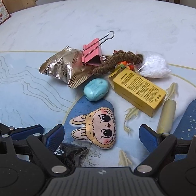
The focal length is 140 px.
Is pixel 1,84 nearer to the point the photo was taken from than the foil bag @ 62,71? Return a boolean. False
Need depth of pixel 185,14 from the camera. 0.310 m
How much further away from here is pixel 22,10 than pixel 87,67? 0.331 m
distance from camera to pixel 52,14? 0.425 m
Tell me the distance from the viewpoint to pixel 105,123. 0.172 m
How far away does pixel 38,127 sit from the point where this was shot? 0.189 m
